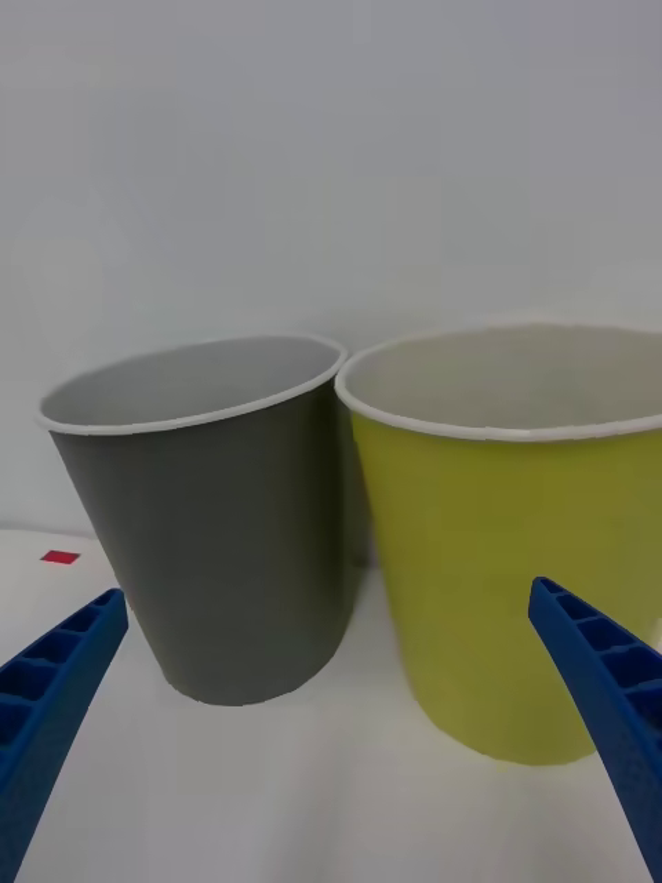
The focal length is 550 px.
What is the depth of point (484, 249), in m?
0.37
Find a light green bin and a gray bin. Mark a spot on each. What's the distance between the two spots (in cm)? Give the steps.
Light green bin: at (524, 552), depth ≈ 25.1 cm
Gray bin: at (221, 518), depth ≈ 31.6 cm
Gap in the image plane ≈ 15.3 cm
Depth gap = 31.6 - 25.1 = 6.5 cm
Straight-line distance = √(gap in the image plane² + depth gap²) = √(15.3² + 6.5²) = 16.6 cm
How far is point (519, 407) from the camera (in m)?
0.41
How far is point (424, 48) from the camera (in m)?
0.34
